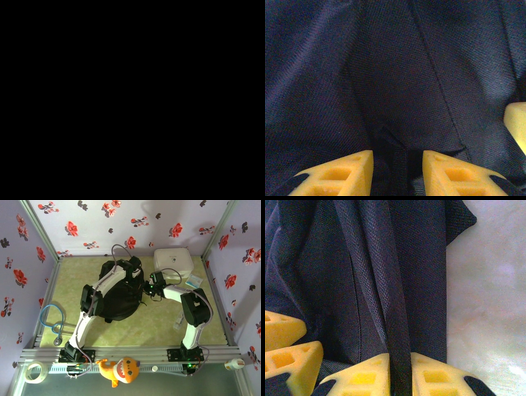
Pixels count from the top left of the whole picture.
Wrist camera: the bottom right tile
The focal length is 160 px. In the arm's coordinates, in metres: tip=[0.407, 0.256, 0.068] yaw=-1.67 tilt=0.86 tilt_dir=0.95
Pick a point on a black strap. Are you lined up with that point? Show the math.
Black strap: at (392, 302)
Spot straight below the gripper: (438, 342)
Gap right in the picture ~ 0.008 m (as if seen from straight overhead; perspective puts the point's pixel left of the landing spot)
Gap up in the picture ~ 0.035 m
Picture right, in the arm's axes = (cos(yaw), sin(yaw)) = (cos(-1.67), sin(-1.67)) = (-0.099, -0.995)
Picture up, in the arm's axes = (-sin(yaw), cos(yaw)) = (0.995, -0.099)
Move = gap right * picture right + gap up * picture up = 0.008 * (-0.099, -0.995) + 0.035 * (0.995, -0.099) = (0.034, -0.011) m
Goal = tip + move = (0.407, 0.256) + (0.034, -0.011) = (0.441, 0.245) m
Distance to move = sqrt(0.034**2 + (-0.011)**2) = 0.036 m
Lined up (within 0.02 m)? 0.036 >= 0.02, so no
